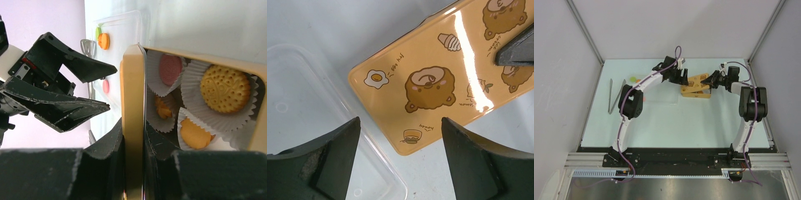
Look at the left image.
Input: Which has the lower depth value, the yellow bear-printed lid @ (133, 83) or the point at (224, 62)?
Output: the yellow bear-printed lid @ (133, 83)
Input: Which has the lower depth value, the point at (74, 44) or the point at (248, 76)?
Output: the point at (248, 76)
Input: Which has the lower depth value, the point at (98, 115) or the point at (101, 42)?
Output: the point at (101, 42)
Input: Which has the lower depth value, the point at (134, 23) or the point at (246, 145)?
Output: the point at (246, 145)
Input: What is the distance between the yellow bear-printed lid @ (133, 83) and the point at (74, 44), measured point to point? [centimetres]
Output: 82.7 cm
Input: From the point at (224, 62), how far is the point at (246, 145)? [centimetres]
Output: 6.6 cm
